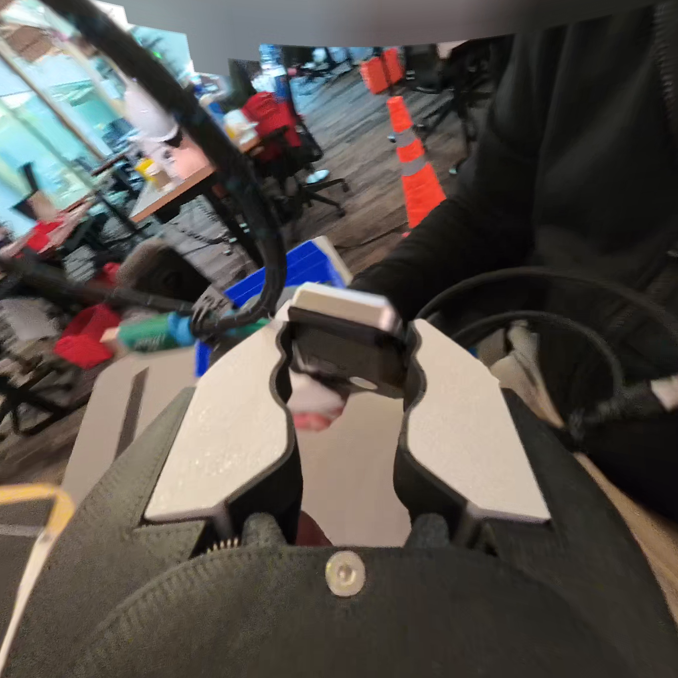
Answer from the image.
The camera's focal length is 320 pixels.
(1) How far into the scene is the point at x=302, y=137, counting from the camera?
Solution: About 86.9in.
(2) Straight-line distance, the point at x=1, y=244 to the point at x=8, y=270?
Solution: Around 137.3in, point to point.
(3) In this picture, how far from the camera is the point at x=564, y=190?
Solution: 10.7in from the camera.
